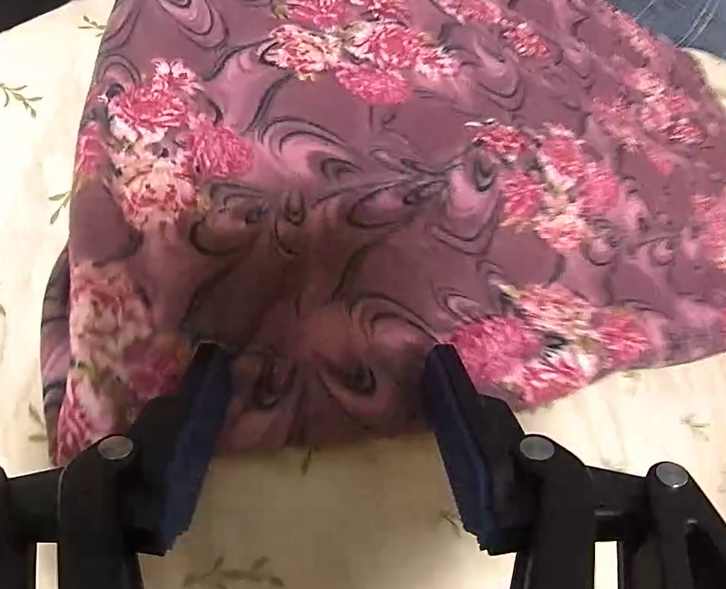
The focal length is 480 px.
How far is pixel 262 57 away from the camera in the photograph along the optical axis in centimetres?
14.2

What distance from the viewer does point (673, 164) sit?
219 mm

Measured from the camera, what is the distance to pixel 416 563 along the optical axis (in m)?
0.117

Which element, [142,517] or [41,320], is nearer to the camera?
[142,517]

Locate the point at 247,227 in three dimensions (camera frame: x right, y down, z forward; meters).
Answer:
(-0.030, -0.017, 0.122)

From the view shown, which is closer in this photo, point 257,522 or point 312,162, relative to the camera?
point 257,522

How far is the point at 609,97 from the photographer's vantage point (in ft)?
0.700

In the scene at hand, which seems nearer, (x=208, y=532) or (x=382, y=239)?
(x=208, y=532)

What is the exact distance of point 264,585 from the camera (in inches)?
4.07

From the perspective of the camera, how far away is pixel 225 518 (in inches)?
4.22

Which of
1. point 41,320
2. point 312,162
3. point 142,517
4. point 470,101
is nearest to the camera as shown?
point 142,517

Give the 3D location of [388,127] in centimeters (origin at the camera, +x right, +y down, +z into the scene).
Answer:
(0.9, -5.5, 15.1)

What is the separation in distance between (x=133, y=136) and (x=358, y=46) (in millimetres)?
88

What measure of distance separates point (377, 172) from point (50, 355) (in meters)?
0.107

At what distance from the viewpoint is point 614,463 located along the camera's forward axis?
147 mm

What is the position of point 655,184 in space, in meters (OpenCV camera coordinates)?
(0.149, -0.050, 0.205)

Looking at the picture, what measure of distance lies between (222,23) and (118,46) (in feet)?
0.124

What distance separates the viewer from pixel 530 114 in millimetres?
180

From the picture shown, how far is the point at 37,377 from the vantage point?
0.331 feet

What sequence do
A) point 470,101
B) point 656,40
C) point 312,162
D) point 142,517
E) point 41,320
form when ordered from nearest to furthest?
point 142,517
point 41,320
point 312,162
point 470,101
point 656,40

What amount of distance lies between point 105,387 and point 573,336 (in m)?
0.142

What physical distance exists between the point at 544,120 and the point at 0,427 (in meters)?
0.219
